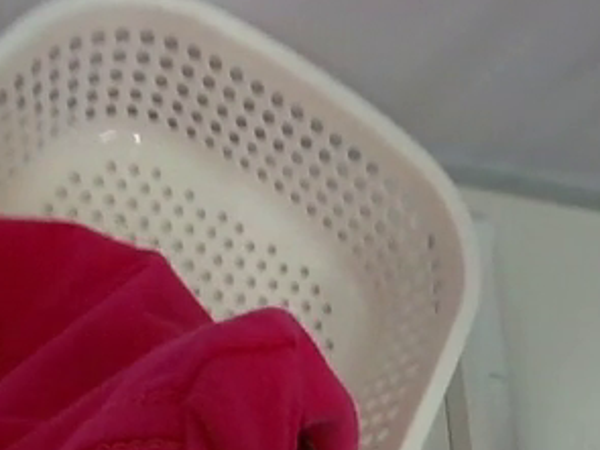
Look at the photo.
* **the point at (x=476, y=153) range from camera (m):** 0.508
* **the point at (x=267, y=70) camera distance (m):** 0.395
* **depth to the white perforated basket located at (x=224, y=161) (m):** 0.436
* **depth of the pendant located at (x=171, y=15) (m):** Not in the image.
